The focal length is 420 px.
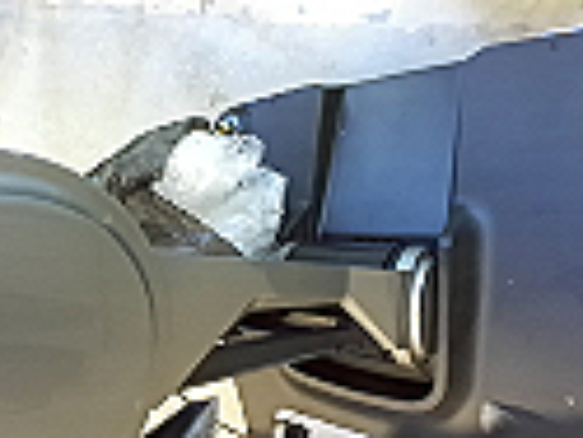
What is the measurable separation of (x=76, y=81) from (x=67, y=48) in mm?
171

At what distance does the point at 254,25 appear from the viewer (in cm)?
102.9

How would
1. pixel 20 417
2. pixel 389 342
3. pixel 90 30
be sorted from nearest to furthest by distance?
pixel 20 417
pixel 389 342
pixel 90 30

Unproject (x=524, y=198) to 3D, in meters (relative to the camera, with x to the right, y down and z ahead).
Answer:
(0.235, -0.021, 0.424)

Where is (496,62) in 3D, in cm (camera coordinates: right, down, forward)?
(22.4, -17.1, 45.9)

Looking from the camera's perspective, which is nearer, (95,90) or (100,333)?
(100,333)

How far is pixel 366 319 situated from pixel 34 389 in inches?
10.64

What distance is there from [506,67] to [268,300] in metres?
0.379

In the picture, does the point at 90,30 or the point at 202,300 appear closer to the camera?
the point at 202,300

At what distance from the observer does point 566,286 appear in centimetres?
40.1

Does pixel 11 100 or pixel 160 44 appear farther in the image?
pixel 11 100

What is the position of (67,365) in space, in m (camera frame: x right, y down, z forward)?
(-0.082, 0.054, 0.155)

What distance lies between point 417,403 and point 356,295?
0.164m

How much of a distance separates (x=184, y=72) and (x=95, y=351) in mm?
1132

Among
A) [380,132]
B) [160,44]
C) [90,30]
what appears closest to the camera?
[380,132]

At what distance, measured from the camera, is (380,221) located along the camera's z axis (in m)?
0.525

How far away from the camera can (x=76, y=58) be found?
155.2cm

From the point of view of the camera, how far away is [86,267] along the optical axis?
0.160m

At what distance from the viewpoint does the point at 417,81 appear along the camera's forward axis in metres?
0.559

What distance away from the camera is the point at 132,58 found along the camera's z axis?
1.334 metres

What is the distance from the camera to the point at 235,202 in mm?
431

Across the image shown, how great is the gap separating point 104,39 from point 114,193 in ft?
4.208

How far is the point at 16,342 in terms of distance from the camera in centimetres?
14.3
